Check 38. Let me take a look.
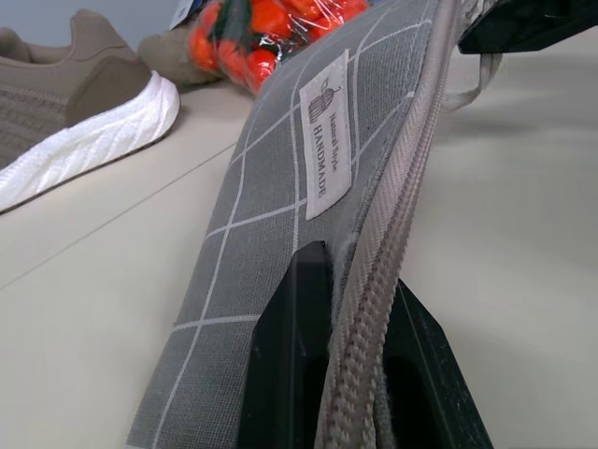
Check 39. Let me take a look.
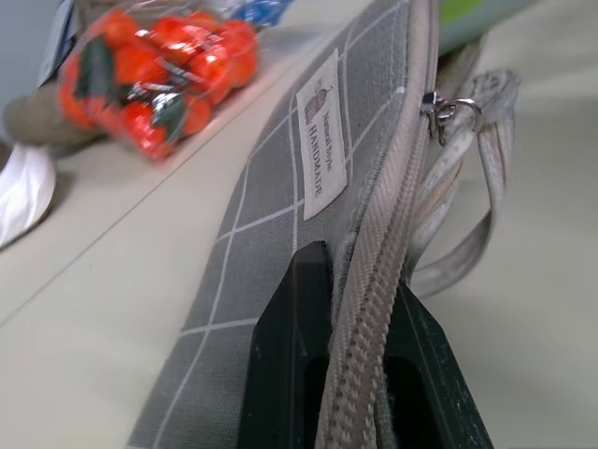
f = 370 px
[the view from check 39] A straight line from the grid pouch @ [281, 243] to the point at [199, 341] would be 4.4 cm long.
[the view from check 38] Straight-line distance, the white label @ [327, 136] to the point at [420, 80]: 3.6 cm.
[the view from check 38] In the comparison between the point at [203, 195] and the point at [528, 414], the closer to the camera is the point at [528, 414].
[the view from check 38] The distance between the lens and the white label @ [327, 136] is 11.8 cm.
